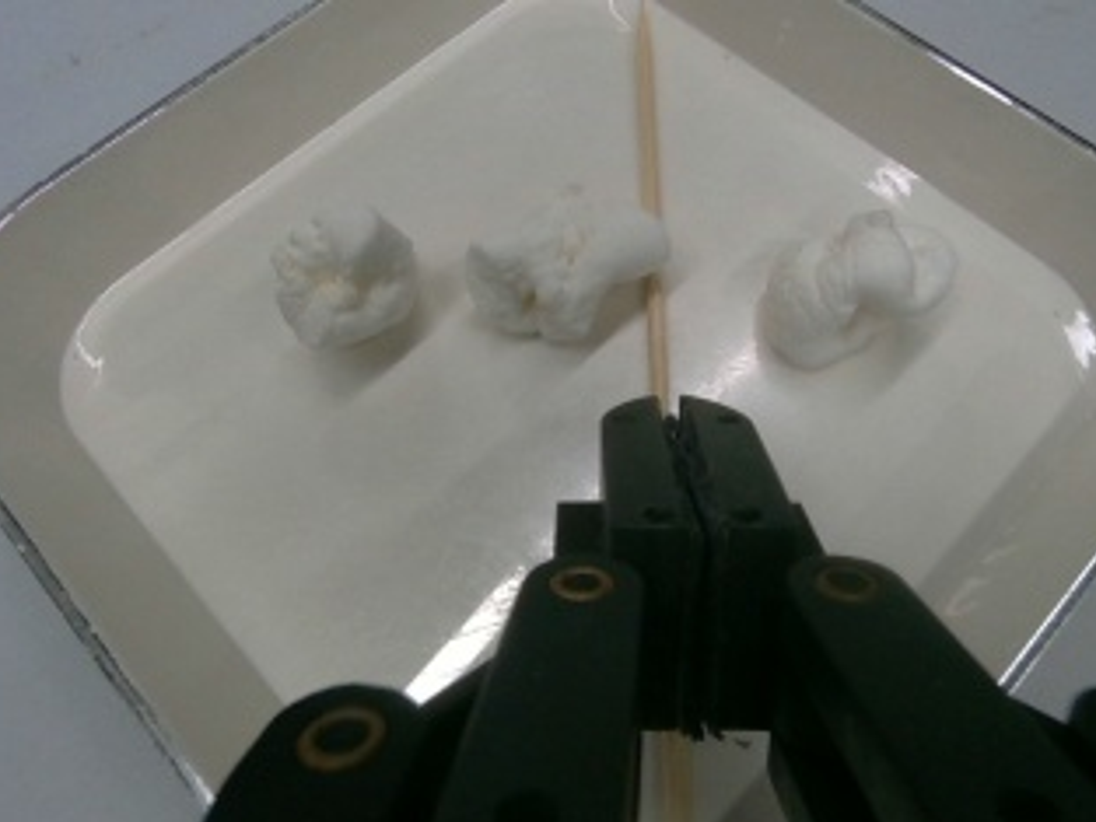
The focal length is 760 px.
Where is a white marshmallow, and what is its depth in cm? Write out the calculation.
Position in the image: (348, 257)
Edges: (279, 293), (415, 259)
Apparent span = sqrt((415 - 279)^2 + (293 - 259)^2) = 140 px
True span ≈ 2.1 cm
Depth = focal length * true span / apparent span = 760 * 2.1 / 140 = 11.4 cm
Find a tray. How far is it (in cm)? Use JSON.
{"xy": [274, 501], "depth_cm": 11.7}
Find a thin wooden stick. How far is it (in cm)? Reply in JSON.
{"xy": [649, 183], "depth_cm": 13.8}
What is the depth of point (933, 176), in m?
0.134
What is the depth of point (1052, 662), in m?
0.107
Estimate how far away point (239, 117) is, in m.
0.133
